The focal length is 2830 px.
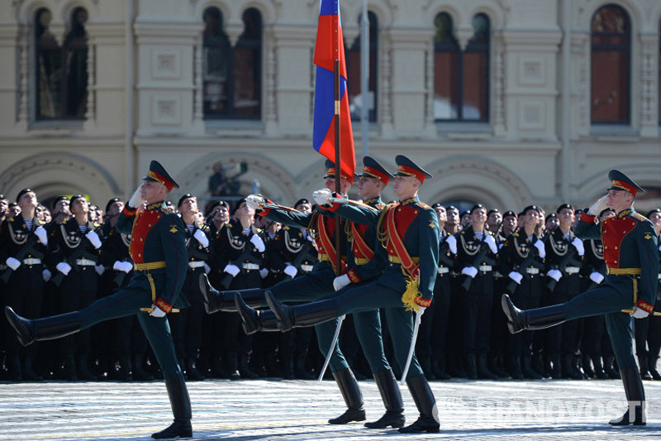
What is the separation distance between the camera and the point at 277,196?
177ft

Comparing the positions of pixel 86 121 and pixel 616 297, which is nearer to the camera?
pixel 616 297

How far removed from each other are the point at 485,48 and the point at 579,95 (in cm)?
210

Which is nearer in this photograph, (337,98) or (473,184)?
(337,98)

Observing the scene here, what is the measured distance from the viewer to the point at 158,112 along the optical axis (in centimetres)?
5384

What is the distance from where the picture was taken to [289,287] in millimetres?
20953

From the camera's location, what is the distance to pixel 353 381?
21547 mm

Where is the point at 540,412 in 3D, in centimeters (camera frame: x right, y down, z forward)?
(179, 163, 2402)

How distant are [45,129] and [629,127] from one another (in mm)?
11804

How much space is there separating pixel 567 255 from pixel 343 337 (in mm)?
2933

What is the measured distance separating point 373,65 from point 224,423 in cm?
3421

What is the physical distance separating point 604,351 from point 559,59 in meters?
23.9

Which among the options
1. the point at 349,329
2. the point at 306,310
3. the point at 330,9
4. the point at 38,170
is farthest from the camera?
the point at 38,170

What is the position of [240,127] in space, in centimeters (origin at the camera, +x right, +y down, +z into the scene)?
(-175, -179, 5459)

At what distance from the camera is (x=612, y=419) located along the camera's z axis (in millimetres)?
22703

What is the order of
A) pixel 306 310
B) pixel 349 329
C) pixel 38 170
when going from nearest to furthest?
1. pixel 306 310
2. pixel 349 329
3. pixel 38 170

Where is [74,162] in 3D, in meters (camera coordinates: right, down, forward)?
(-4.91, -1.11, 54.31)

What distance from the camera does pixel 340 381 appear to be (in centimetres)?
2155

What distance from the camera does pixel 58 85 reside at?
182 feet

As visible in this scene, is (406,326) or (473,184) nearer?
(406,326)

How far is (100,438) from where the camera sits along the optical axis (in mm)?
19828

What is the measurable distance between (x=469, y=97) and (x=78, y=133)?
795 cm

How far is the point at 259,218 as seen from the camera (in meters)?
30.9
